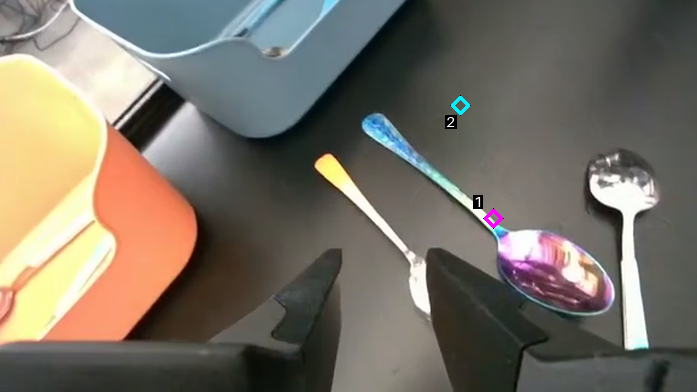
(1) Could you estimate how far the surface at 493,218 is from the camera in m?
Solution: About 0.258 m.
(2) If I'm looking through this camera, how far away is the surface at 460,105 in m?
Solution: About 0.304 m.
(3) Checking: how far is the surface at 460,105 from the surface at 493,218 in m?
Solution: About 0.097 m.
